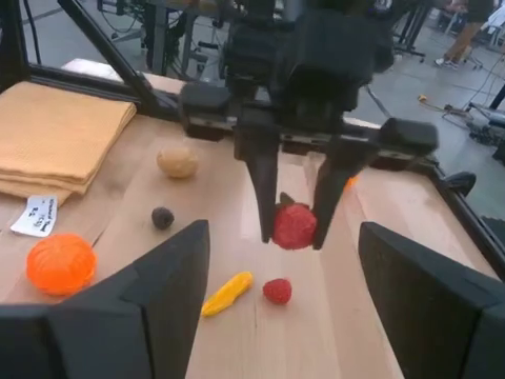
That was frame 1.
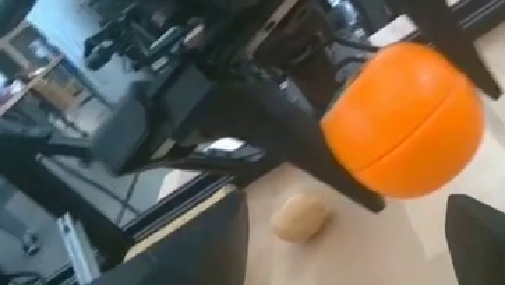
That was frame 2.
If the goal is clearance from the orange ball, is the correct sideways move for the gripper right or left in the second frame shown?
left
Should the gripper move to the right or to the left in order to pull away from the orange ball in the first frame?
right
